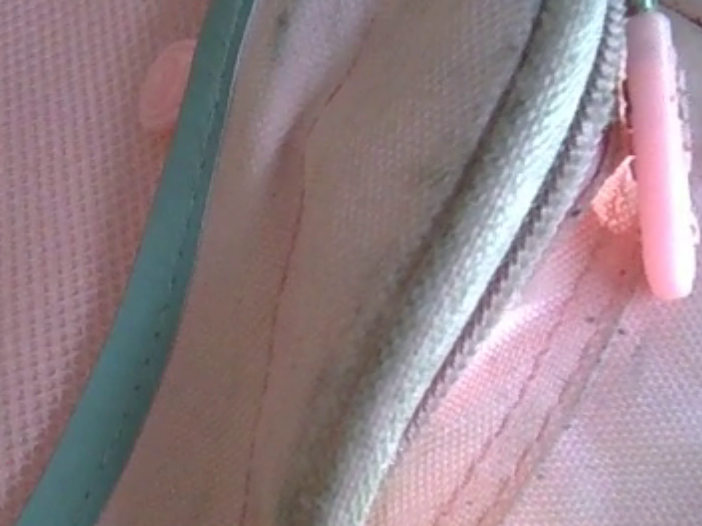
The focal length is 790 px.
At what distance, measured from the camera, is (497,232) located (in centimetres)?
7.3

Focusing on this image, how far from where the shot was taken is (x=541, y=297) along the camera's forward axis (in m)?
0.094

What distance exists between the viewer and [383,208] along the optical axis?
7.9cm

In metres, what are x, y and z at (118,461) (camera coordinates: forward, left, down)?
(0.103, 0.031, 0.027)

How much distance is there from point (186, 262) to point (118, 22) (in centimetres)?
4.6

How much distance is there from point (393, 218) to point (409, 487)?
0.031m

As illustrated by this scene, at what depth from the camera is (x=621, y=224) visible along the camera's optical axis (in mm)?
98

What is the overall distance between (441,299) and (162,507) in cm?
5.0

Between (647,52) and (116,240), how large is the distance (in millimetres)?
73

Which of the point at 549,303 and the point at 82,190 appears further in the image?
the point at 82,190

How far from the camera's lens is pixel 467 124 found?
77 mm

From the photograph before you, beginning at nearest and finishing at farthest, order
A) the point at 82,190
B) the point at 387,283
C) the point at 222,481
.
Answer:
the point at 387,283 < the point at 222,481 < the point at 82,190

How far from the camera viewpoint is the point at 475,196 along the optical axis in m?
0.073

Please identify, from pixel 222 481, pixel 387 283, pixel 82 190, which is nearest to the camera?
pixel 387 283

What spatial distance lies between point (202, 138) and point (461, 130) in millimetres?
48

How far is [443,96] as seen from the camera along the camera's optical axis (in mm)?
81

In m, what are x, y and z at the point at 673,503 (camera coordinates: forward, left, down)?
(0.089, -0.035, 0.026)

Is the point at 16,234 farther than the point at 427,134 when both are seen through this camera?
Yes

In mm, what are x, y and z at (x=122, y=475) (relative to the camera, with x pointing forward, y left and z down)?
(102, 31, 29)

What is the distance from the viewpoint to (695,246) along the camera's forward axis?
99mm

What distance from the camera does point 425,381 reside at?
70 mm

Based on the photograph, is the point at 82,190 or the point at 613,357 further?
the point at 82,190
